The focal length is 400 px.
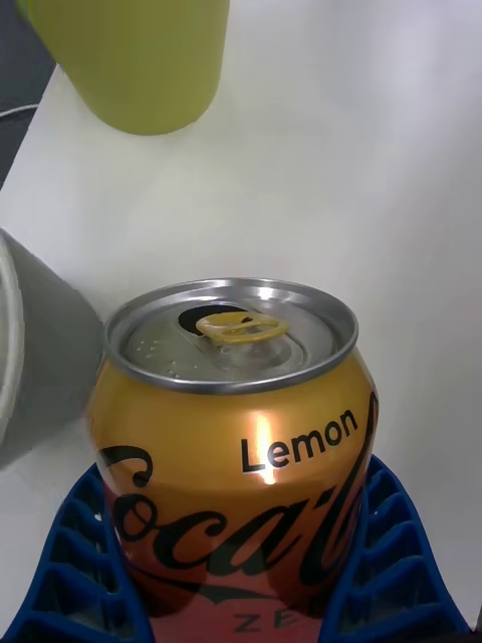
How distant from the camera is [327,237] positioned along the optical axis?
423mm

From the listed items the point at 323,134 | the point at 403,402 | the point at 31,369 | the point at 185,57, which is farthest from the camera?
the point at 323,134

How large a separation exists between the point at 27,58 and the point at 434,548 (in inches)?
65.16

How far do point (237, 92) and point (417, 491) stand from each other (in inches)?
18.33

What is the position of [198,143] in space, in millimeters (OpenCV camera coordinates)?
(-45, -197, 429)

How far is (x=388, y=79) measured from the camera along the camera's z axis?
44.8 cm

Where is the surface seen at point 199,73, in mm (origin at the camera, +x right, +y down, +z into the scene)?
(-38, -239, 374)

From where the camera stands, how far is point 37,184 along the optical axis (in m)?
0.416

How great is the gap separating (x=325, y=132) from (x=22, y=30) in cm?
139.0

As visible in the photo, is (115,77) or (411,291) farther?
(411,291)

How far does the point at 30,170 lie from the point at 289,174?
278mm

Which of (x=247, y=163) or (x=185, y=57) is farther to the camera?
(x=247, y=163)

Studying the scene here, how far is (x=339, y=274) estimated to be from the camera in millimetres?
419

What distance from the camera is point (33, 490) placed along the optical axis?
383 mm

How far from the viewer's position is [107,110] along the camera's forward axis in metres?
0.394

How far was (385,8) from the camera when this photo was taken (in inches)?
18.04

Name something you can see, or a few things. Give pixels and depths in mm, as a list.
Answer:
- green bin (131,60): 317 mm

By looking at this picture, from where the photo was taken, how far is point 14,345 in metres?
0.169
